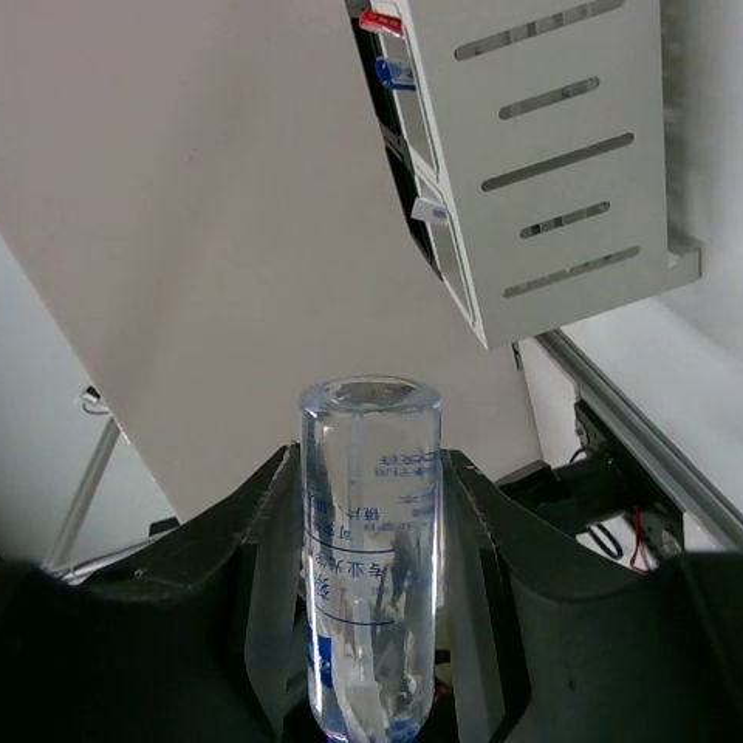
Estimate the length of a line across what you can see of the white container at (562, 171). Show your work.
Actual size ≈ 13.4 cm
Opposite edges: (415, 180), (663, 112)
Size in pixels = √((663 - 415)² + (180 - 112)²) = 257 px
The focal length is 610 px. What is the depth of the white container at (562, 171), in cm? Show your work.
Distance = focal length · actual size / size in pixels = 610 · 13.4 / 257 = 31.8 cm
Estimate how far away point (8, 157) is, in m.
0.638
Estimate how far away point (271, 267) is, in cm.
74.1
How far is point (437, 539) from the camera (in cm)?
14.1
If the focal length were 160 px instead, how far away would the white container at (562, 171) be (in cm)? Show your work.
Distance = focal length · actual size / size in pixels = 160 · 13.4 / 257 = 8.3 cm
